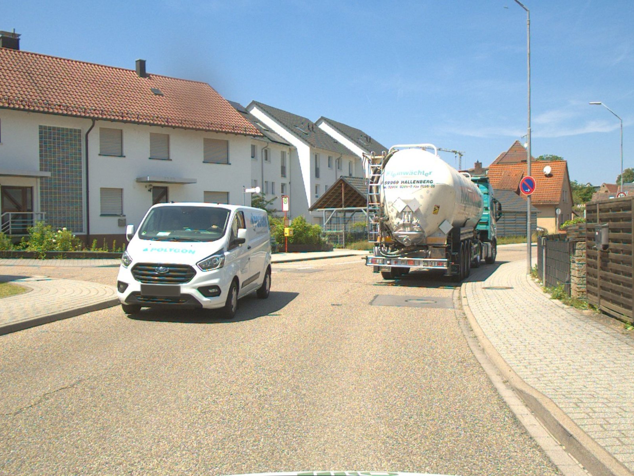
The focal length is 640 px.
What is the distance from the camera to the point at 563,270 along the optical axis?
45.2ft

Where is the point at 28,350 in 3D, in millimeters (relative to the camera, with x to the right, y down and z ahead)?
(-3522, 1309, 7808)

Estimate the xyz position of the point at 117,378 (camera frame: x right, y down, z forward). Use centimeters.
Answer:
(-203, 136, 651)

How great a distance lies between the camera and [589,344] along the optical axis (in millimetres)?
8165

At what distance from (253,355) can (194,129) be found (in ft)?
87.9

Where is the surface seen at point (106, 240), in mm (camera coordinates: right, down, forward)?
(-10155, 136, 30846)

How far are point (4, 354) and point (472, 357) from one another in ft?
18.6

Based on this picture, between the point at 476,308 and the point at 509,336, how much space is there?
10.9 feet

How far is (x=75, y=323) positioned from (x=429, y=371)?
5679 mm

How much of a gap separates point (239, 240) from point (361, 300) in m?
3.76

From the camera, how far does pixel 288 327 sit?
10.1 m

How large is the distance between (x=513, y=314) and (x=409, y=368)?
4.88 meters

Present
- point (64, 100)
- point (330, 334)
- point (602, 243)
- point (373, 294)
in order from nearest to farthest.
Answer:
point (330, 334) → point (602, 243) → point (373, 294) → point (64, 100)

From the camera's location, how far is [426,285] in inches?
721

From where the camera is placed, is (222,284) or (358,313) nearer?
(222,284)

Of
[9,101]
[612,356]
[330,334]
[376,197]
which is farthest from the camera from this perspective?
[9,101]

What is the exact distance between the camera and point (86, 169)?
3017cm

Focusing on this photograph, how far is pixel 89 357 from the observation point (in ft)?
24.5

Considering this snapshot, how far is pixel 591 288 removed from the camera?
1196 centimetres

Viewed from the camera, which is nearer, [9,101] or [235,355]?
[235,355]

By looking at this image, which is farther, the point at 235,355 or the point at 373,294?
the point at 373,294

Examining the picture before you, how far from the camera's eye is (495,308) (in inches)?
489

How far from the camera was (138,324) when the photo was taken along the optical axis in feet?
33.0
